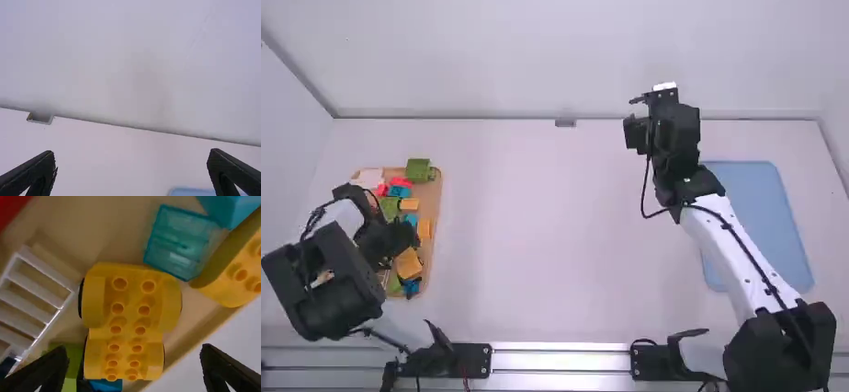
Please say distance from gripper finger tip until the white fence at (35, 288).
approx. 7.6 cm
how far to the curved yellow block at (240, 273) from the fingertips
approx. 8.0 cm
